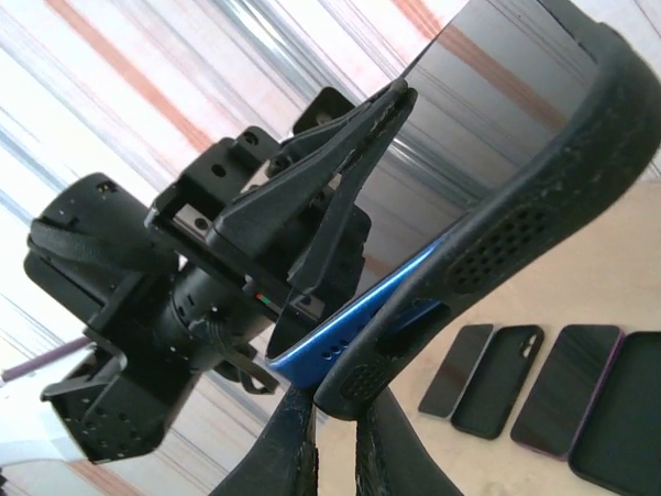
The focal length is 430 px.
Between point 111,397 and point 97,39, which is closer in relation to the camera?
point 111,397

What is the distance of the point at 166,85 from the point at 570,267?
0.734 metres

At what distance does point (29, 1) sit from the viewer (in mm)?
729

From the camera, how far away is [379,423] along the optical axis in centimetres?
7.5

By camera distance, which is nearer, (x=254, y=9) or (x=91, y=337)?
(x=91, y=337)

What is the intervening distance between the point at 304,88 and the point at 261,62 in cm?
9.8

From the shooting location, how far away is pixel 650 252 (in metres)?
0.480

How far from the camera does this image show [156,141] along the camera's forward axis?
2.554ft

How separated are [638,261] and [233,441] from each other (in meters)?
0.685

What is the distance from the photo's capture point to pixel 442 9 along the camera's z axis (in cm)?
58.8

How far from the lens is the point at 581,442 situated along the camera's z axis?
37.7 cm

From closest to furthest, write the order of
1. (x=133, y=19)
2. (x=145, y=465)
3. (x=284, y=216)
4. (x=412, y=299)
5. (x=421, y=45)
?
1. (x=412, y=299)
2. (x=284, y=216)
3. (x=421, y=45)
4. (x=145, y=465)
5. (x=133, y=19)

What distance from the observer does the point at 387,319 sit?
6.8cm

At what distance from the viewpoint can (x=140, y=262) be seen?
222 mm

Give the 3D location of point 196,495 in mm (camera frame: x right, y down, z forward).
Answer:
(-231, 427, 748)

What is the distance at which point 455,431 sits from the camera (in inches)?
19.92

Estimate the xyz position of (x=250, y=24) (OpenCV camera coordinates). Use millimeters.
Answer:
(-157, -438, 842)

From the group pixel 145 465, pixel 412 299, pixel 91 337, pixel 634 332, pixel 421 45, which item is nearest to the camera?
pixel 412 299

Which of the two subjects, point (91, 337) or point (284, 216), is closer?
point (284, 216)

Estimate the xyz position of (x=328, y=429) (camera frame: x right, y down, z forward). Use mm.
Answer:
(-4, 309, 739)

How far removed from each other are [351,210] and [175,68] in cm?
78.0

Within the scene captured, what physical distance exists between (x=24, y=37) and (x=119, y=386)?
0.766 meters

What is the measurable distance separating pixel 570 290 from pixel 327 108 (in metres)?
0.443
